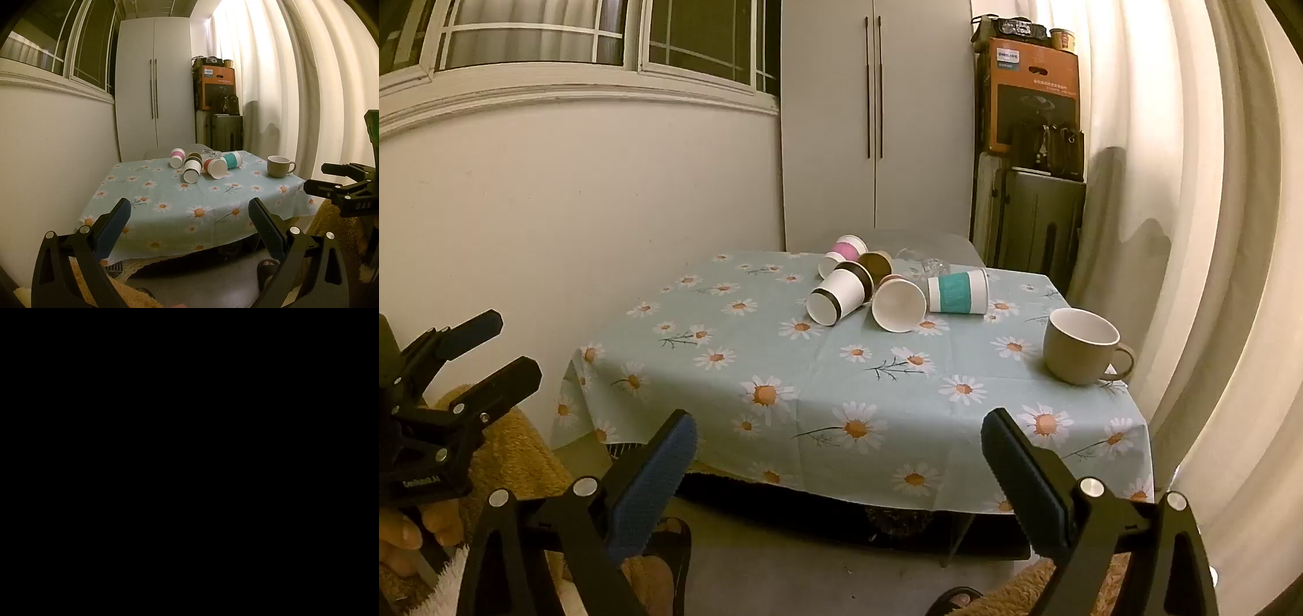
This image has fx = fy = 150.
The 3D distance between the surface at (x=203, y=155) and the light-blue daisy tablecloth at (x=180, y=202) comes to 31.3 centimetres.
The photo places the beige mug at (x=279, y=166) at a depth of 47.6 centimetres.
A string stretched from the curtain at (x=296, y=83) to the white wardrobe at (x=154, y=95) would measure 153.3 centimetres.
From the viewpoint of this photo, the surface at (x=127, y=127) is 168.9 centimetres away.
